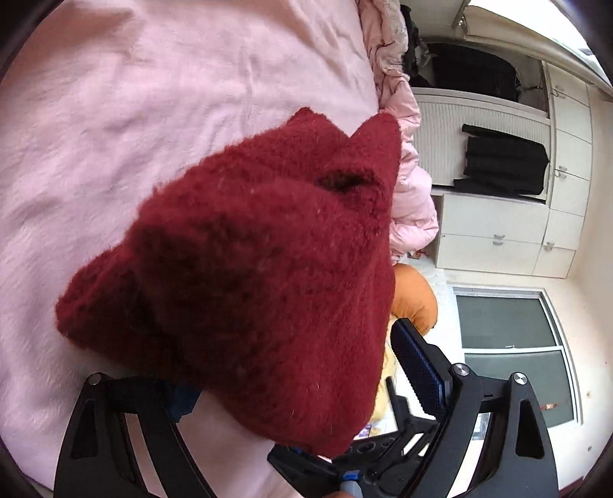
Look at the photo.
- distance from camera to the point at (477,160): 1237 millimeters.
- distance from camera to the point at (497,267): 1588 millimeters.
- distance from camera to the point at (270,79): 139 millimeters.
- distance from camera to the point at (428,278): 1783 millimeters.
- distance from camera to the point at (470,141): 1202 millimeters.
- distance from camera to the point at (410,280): 1055 millimeters.
